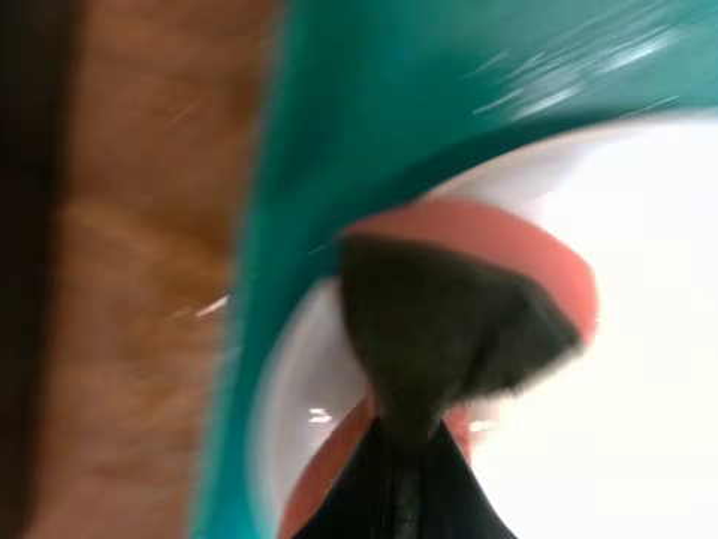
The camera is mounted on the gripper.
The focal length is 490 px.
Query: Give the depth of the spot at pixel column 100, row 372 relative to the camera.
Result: about 15.3 centimeters
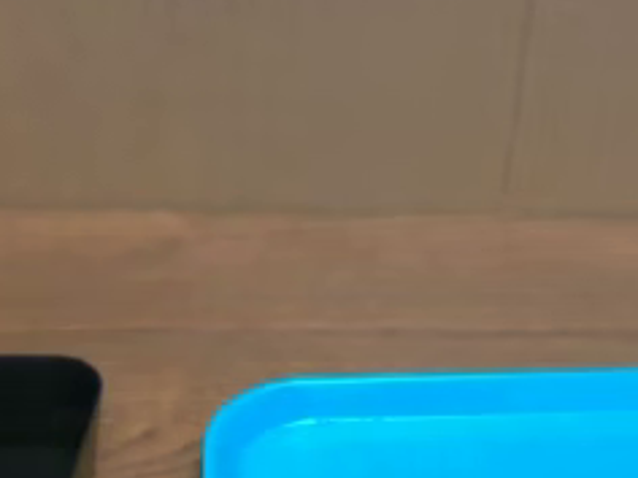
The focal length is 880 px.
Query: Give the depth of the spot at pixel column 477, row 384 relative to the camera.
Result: about 40.2 centimeters
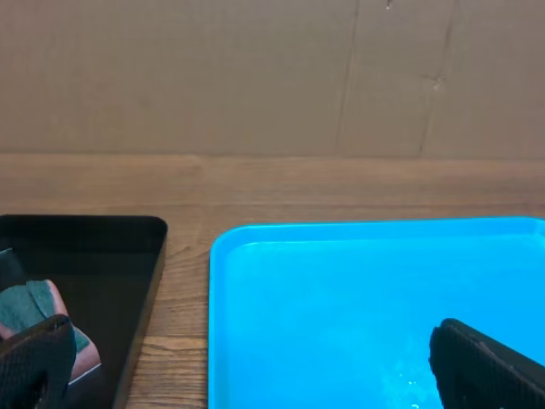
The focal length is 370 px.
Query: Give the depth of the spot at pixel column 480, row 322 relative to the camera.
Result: about 31.7 centimeters
